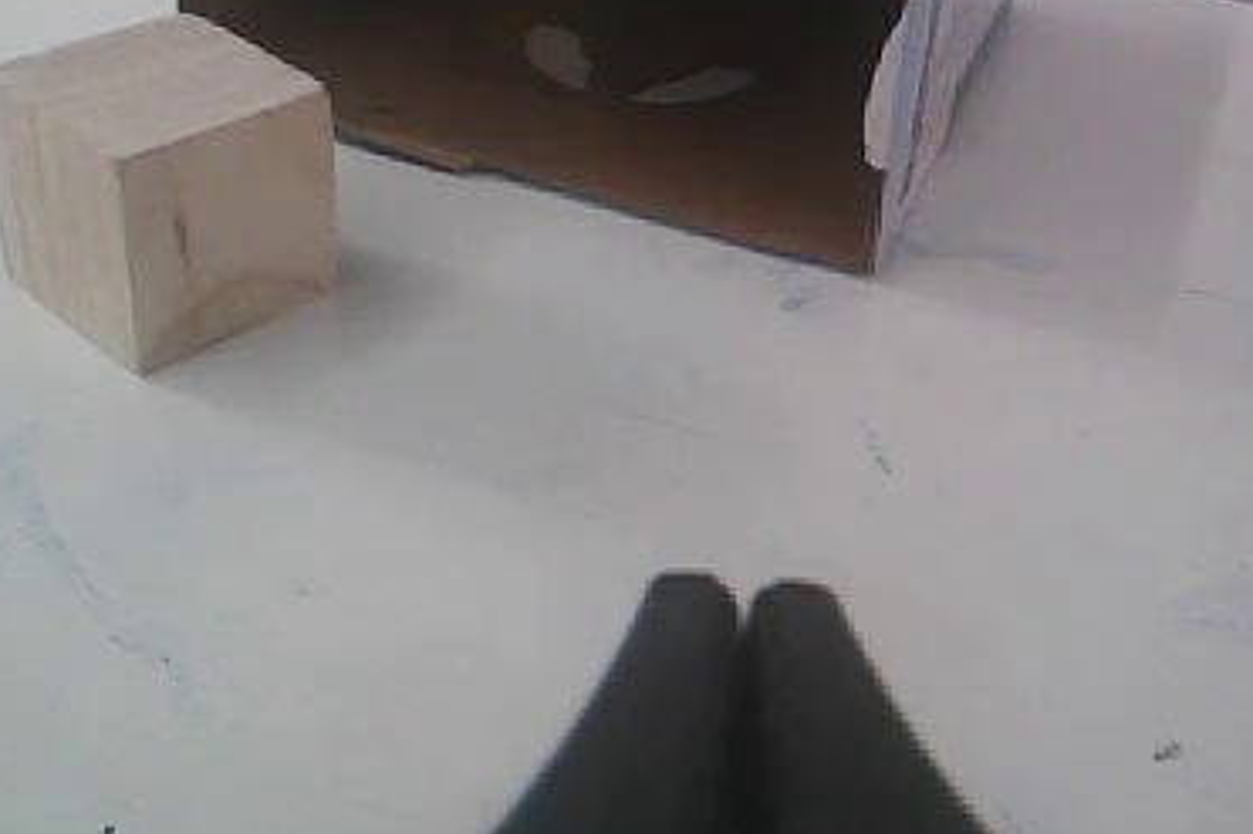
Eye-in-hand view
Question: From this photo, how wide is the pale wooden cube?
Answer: Probably around 88 mm.

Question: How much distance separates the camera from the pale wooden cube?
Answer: The camera is 391 mm from the pale wooden cube.

